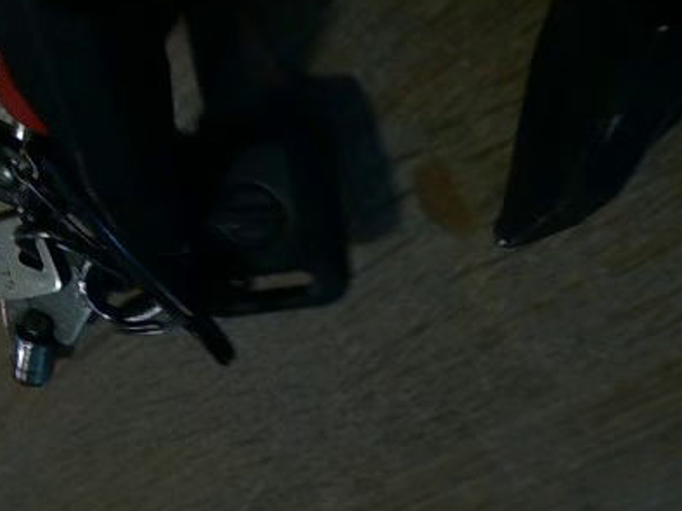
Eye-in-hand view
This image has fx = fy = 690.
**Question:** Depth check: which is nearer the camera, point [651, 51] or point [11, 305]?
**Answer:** point [651, 51]

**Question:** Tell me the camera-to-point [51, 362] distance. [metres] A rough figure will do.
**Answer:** 0.14

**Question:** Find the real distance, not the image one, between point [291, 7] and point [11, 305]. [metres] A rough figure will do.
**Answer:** 0.08

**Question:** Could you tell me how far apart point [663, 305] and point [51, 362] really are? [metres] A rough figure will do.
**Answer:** 0.12

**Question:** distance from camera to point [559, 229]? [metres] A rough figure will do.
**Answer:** 0.11

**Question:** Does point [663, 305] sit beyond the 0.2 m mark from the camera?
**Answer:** No

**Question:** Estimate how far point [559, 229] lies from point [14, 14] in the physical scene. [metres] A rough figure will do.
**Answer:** 0.08

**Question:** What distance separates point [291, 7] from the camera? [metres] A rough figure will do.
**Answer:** 0.11

